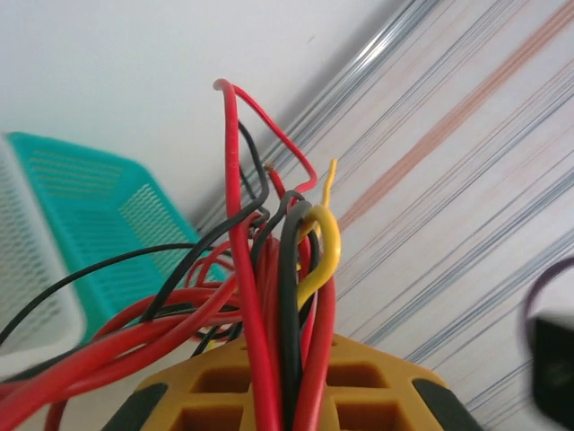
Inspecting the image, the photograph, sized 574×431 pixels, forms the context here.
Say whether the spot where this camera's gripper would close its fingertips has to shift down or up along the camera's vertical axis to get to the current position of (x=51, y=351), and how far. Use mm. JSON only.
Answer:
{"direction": "down", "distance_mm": 90}

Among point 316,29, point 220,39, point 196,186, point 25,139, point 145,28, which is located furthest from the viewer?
point 196,186

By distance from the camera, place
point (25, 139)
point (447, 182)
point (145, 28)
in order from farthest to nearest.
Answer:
point (447, 182) → point (145, 28) → point (25, 139)

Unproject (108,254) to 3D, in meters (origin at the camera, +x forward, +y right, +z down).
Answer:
(0.599, -0.300, 0.071)

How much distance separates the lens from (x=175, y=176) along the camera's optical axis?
0.839 metres

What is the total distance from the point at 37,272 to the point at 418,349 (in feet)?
2.087

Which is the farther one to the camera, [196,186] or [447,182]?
[196,186]

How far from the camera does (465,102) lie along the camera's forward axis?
0.707 m

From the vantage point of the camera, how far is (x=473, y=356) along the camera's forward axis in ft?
2.053

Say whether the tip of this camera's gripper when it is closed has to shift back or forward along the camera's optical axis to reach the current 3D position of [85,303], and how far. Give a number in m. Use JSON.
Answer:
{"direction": "forward", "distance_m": 0.305}

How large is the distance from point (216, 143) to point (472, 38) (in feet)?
1.964

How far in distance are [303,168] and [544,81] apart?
50.8 centimetres

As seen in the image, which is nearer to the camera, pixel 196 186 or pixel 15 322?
pixel 15 322

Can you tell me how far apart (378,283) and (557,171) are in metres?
0.379

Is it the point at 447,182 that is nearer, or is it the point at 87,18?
the point at 87,18

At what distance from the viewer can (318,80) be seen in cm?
86.9

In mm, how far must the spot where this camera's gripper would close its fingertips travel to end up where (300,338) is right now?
34

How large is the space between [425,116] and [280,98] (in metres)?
0.336

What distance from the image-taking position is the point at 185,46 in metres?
0.617

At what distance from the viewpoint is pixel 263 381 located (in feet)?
0.182

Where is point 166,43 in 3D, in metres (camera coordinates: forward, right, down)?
(0.596, -0.201, -0.291)

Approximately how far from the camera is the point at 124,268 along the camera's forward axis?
60.3cm

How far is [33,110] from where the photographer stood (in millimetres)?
557

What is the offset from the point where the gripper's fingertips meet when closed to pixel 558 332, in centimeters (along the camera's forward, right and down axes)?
(4.0, 10.6, 1.2)

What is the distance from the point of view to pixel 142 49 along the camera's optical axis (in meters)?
0.580

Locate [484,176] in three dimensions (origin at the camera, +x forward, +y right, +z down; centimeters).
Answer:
(66.9, 38.8, -7.1)

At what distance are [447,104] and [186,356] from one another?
69.4 cm
